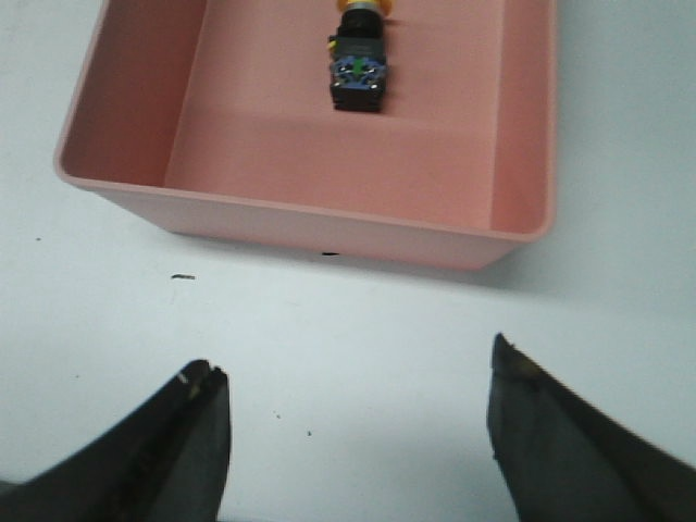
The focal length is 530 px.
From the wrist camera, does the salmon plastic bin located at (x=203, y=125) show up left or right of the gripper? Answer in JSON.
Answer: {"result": "left"}
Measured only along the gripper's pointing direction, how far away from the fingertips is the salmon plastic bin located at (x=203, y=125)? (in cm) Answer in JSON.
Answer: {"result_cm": 28.7}
